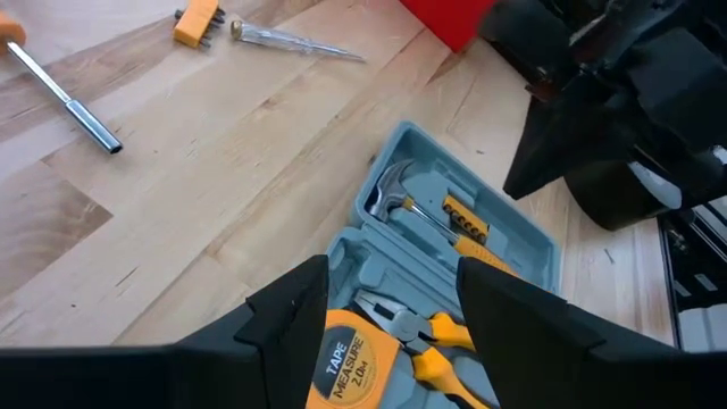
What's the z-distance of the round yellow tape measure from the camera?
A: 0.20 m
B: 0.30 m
A
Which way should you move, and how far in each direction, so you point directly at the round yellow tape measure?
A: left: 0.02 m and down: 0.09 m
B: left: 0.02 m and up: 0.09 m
A
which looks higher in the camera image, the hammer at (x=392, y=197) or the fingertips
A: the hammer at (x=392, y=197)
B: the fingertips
A
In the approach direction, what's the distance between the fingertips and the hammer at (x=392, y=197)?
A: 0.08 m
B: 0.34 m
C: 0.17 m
C
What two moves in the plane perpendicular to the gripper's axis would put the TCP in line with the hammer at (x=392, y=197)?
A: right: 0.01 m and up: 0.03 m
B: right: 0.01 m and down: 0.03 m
B
